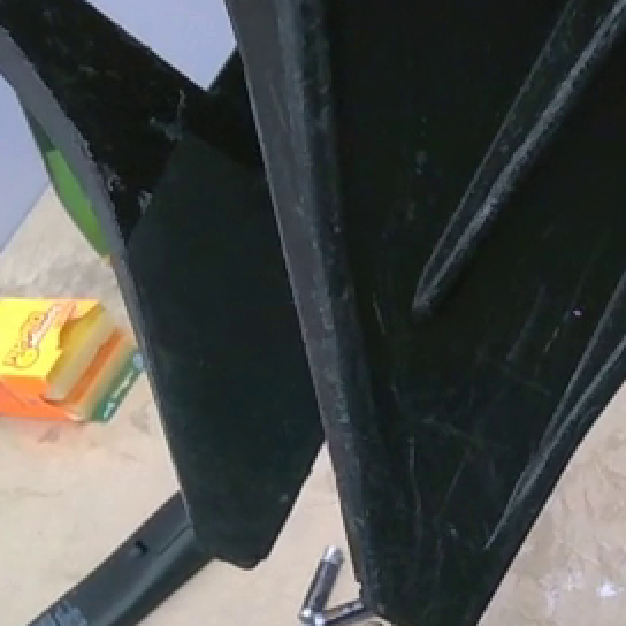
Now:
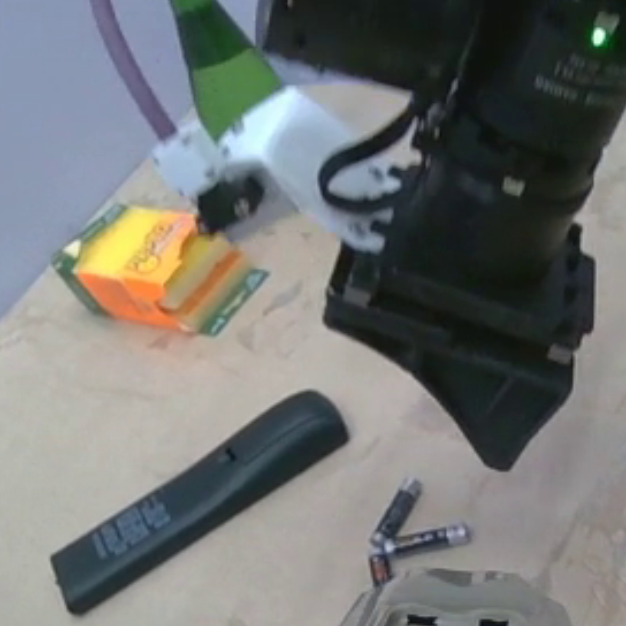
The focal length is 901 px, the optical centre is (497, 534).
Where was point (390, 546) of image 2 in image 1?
[319, 620]
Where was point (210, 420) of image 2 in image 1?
[114, 510]
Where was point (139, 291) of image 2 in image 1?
[20, 386]
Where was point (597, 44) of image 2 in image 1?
moved
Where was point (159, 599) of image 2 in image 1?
out of view
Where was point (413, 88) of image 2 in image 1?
moved
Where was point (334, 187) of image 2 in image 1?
moved
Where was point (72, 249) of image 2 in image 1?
out of view
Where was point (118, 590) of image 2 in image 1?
out of view
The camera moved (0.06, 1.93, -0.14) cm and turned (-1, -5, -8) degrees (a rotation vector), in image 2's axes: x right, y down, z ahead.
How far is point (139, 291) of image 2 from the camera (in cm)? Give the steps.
In image 1: (20, 386)
Lens distortion: small
Corrected for the turn = (20, 386) rotated by (1, 5, 8) degrees = (140, 319)
Disparity in y = 319 − 291 = 28 px
Pixels from centre = 319 − 534 = -215 px
Depth = (focal length × move down − pixels from centre × move ahead) / disparity = (901 × 1.93 − (-215) × (-0.14)) / 28 = (1738.93 − 30.1) / 28 = 1708.83 / 28 = 61.0 cm
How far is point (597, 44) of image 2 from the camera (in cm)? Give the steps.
In image 1: it moved, so can't triangulate
Depth by eye ≈ 26.1 cm
